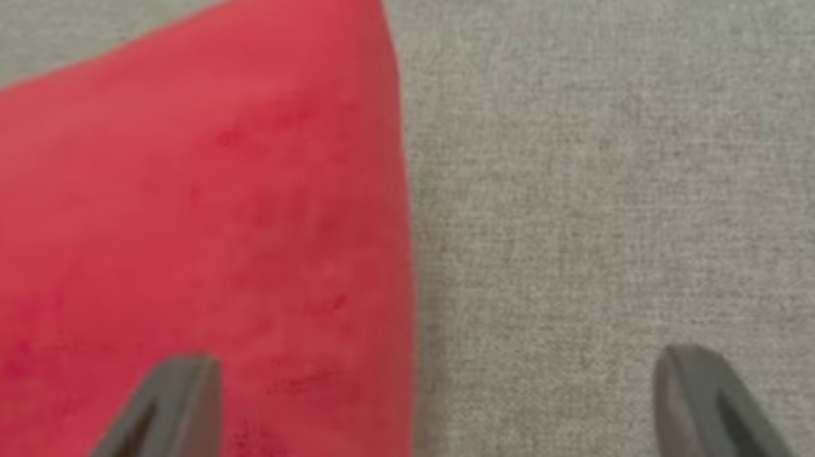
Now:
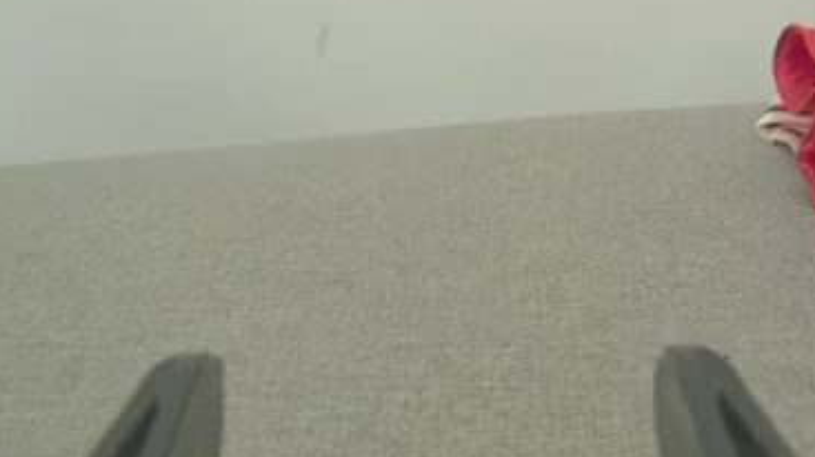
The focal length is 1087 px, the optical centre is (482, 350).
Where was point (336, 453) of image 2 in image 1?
[496, 225]
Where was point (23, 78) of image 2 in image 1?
out of view
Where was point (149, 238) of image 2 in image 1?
out of view
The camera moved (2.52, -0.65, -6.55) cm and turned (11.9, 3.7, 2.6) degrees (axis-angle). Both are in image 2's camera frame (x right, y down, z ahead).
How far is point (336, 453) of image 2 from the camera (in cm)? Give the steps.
Match in image 1: (496, 225)
Lens distortion: small
Without the rotation = (496, 225) rotated by (-11.9, -3.7, -2.6) degrees = (425, 453)
Disparity in x = 425 - 336 = 89 px
Pixels from centre = 425 - 482 = -57 px
Depth = (focal length · move right - pixels from centre · move ahead) / disparity = (1087 · 2.52 - (-57) · (-6.55)) / 89 = (2739.24 - 373.35) / 89 = 2365.89 / 89 = 26.6 cm
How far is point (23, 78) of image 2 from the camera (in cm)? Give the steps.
Match in image 1: out of view, so can't triangulate
Depth ≈ 62.1 cm
